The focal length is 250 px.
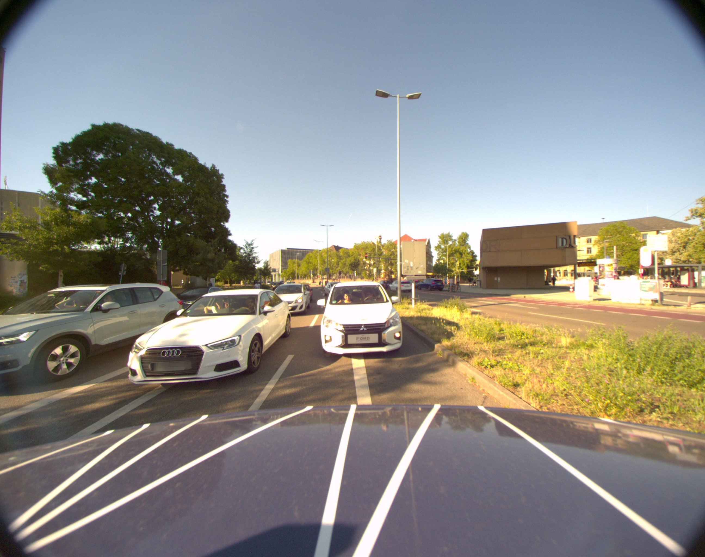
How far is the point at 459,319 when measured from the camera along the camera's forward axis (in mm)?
9192

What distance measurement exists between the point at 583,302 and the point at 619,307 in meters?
2.31

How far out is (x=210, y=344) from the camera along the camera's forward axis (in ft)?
12.1

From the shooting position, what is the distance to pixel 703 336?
264 inches

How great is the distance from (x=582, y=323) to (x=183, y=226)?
111ft

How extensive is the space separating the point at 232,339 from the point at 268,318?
107 centimetres

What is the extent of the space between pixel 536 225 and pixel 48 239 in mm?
37588

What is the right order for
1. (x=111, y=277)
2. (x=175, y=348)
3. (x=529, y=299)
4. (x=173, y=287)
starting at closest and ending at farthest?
(x=175, y=348), (x=529, y=299), (x=111, y=277), (x=173, y=287)

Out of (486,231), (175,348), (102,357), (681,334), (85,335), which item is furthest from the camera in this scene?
(486,231)

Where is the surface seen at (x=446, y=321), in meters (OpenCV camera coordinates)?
(3.18, 1.39, 8.52)

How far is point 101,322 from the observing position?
16.3 feet

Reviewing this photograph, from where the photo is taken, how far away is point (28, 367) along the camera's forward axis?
12.4ft

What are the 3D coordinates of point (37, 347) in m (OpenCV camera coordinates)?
(-4.97, 1.04, 3.90)

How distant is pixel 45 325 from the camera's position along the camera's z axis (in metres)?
4.35

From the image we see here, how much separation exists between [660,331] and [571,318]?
8.23 feet

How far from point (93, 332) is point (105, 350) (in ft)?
1.51

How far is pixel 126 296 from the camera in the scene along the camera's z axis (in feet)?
19.2

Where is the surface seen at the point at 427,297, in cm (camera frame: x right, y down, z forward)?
(655, 145, 2198)

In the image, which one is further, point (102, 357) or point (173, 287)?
point (173, 287)

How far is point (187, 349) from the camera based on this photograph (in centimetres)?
355

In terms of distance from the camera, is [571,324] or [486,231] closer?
[571,324]

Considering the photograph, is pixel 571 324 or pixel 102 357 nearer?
pixel 102 357

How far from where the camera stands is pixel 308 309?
13894 mm
